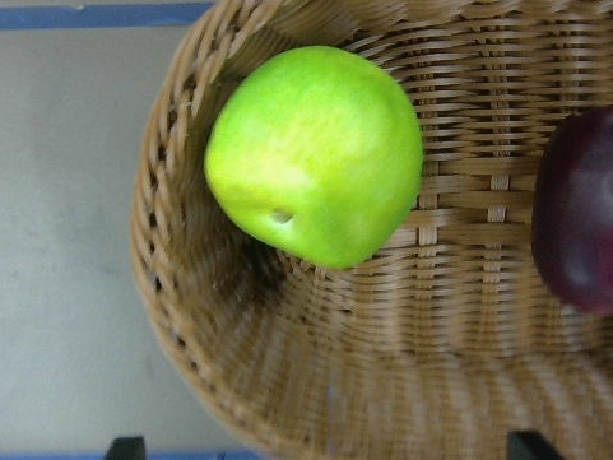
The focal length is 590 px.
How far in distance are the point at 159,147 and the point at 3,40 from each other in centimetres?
11.6

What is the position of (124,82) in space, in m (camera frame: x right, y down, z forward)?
(-0.085, -0.069, 0.274)

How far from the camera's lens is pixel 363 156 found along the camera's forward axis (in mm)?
207

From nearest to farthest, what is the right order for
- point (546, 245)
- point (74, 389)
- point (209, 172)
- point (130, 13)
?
point (209, 172)
point (546, 245)
point (130, 13)
point (74, 389)

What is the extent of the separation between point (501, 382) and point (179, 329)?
164 millimetres

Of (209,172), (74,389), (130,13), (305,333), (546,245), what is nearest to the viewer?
(209,172)

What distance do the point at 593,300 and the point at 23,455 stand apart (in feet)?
0.992

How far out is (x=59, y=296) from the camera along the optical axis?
301mm

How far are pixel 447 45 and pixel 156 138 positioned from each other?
0.137 m

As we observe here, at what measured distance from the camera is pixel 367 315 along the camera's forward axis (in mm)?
296

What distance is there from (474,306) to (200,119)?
0.543ft

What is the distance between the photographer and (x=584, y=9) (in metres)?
0.265

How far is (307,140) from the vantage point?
0.204 metres

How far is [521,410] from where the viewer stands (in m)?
0.289

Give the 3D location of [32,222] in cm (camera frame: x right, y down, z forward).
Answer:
(-13.7, -0.4, 29.0)

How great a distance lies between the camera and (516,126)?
27.7 cm

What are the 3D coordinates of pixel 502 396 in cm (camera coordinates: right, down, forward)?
(9.5, 8.1, 29.3)

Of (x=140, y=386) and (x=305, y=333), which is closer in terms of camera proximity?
(x=305, y=333)

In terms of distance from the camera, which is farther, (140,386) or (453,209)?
(140,386)

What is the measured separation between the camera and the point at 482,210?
0.935 ft

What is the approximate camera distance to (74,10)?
0.869 ft

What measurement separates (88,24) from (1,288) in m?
0.140

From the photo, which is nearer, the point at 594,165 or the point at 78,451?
the point at 594,165
